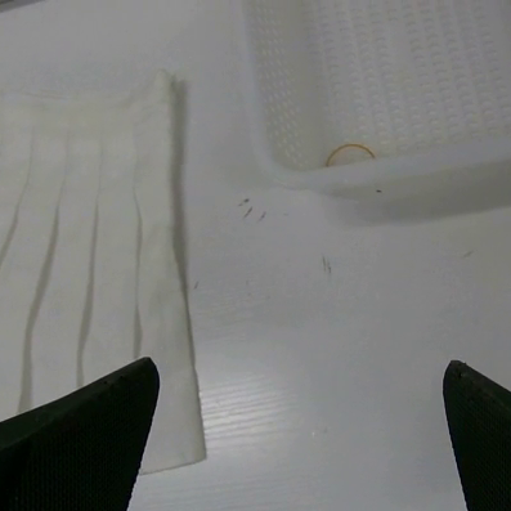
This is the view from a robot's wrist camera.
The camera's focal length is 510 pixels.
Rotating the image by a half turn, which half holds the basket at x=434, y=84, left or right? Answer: left
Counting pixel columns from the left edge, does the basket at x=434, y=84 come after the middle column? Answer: yes
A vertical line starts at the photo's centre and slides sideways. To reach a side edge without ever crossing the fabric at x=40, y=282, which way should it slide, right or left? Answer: right
